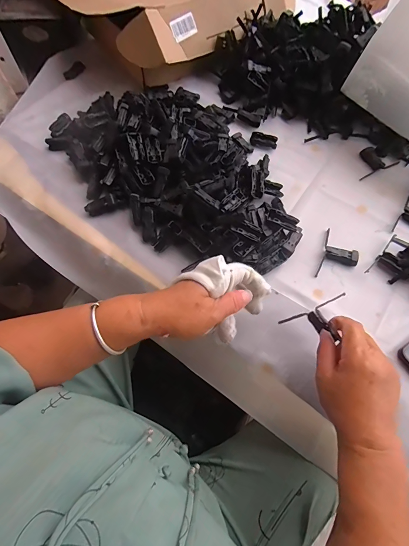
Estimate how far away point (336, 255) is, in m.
0.421
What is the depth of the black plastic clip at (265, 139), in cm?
52.2
